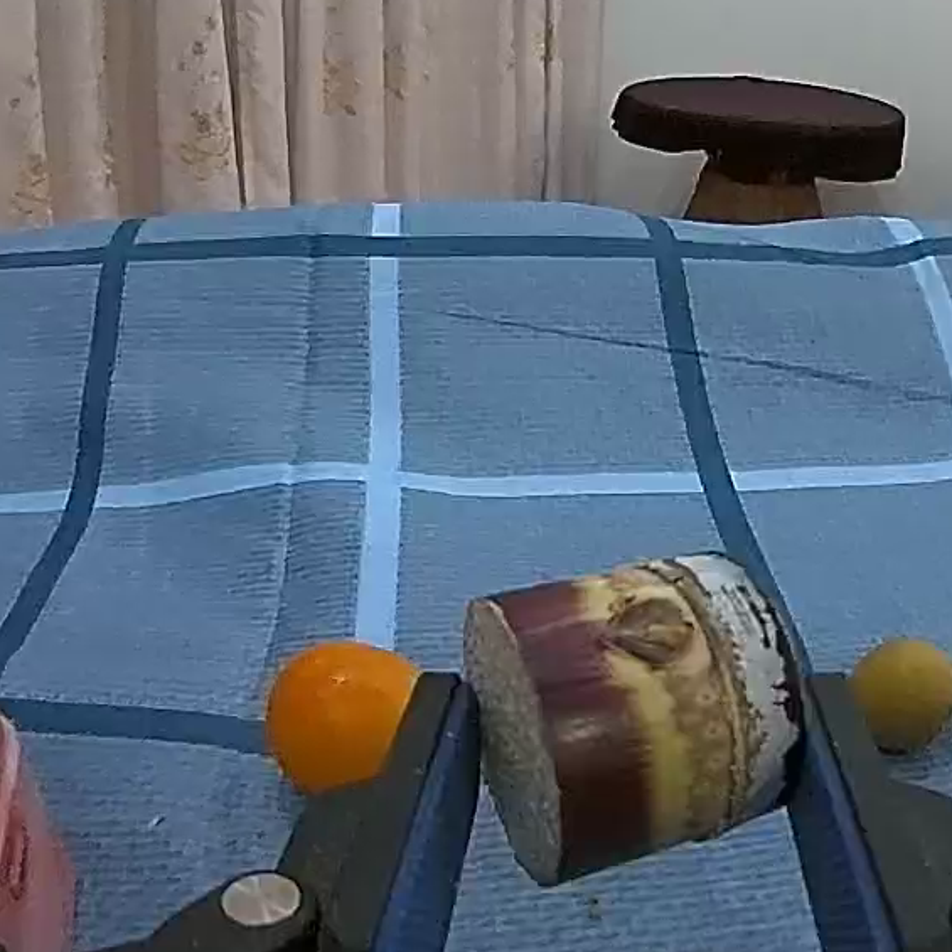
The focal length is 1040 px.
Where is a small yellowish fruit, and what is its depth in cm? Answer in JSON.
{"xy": [909, 696], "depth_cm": 22.5}
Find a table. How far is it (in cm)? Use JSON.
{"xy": [546, 371], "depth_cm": 35.5}
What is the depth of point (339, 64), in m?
1.629
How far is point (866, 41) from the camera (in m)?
2.357
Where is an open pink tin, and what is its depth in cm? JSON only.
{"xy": [7, 843], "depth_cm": 14.5}
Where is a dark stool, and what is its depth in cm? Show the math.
Location: (757, 127)
Edge pixels: (647, 150), (903, 150)
Apparent size = 903 - 647 = 256 px
True size ≈ 52.5 cm
Depth = focal length * true size / apparent size = 1040 * 52.5 / 256 = 213.3 cm
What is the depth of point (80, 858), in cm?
18.5
